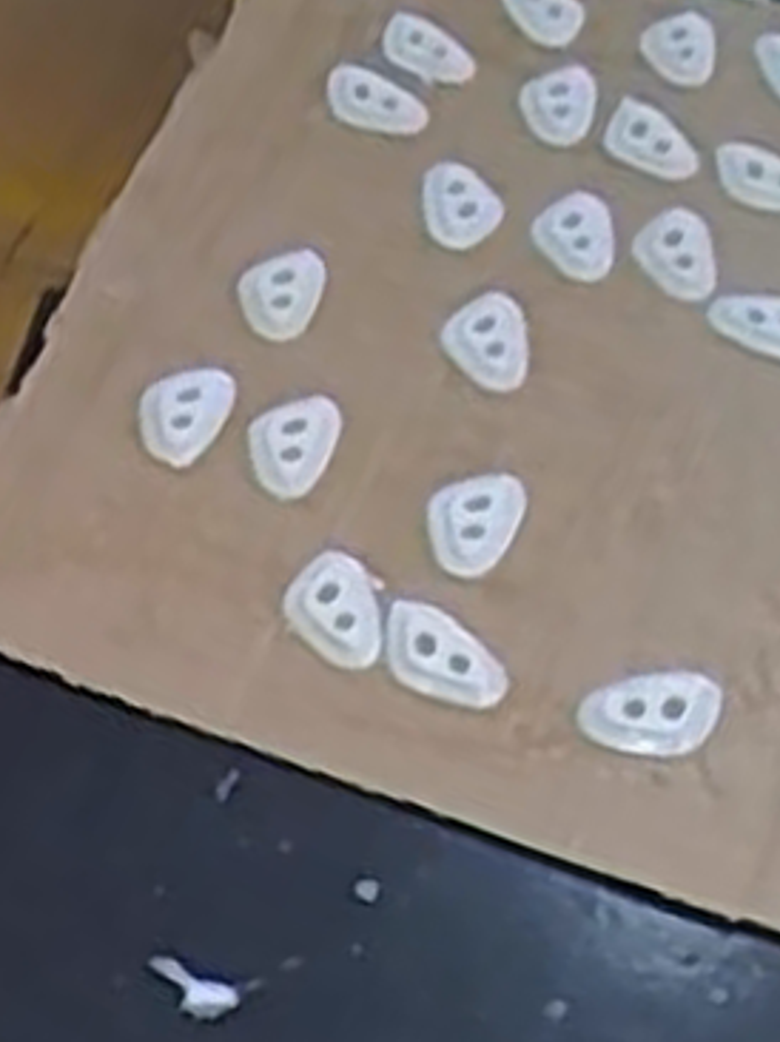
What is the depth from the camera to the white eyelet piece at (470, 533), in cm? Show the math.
Opposite edges: (476, 475), (476, 580)
True span parallel to the image plane ≈ 2.0 cm
Span in the image = 580 − 475 = 105 px
Focal length ≈ 2120 px
Depth = focal length × true span / span in the image = 2120 × 2.0 / 105 = 40.4 cm
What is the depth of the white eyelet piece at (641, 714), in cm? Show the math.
Opposite edges: (576, 714), (721, 714)
True span parallel to the image plane ≈ 2.6 cm
Span in the image = 721 − 576 = 145 px
Depth = focal length × true span / span in the image = 2120 × 2.6 / 145 = 38.0 cm
